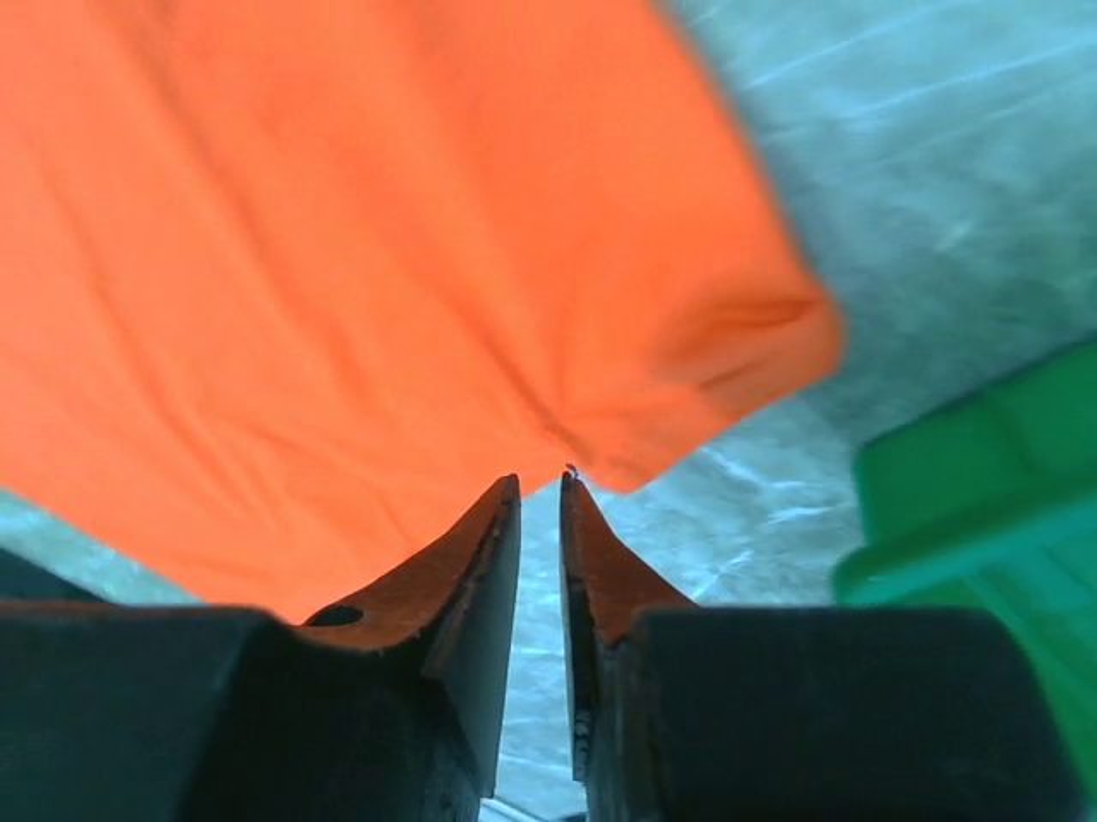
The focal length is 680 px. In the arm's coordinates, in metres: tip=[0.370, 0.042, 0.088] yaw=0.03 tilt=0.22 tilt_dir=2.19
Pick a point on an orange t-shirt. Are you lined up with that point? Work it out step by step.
Orange t-shirt: pixel (348, 261)
Where the gripper would land: (578, 310)
Offset right in the picture: about -0.071 m
Offset up in the picture: about 0.012 m
Picture right, in the arm's axes = (cos(yaw), sin(yaw)) = (cos(0.03), sin(0.03)) = (1.000, 0.030)
Picture up, in the arm's axes = (-sin(yaw), cos(yaw)) = (-0.030, 1.000)
Move = offset right * picture right + offset up * picture up = -0.071 * (1.000, 0.030) + 0.012 * (-0.030, 1.000) = (-0.071, 0.010) m
Goal = tip + move = (0.370, 0.042) + (-0.071, 0.010) = (0.299, 0.052) m
Length of the move = sqrt((-0.071)^2 + 0.010^2) = 0.072 m
Lined up (within 0.02 m)? 0.072 >= 0.02, so no
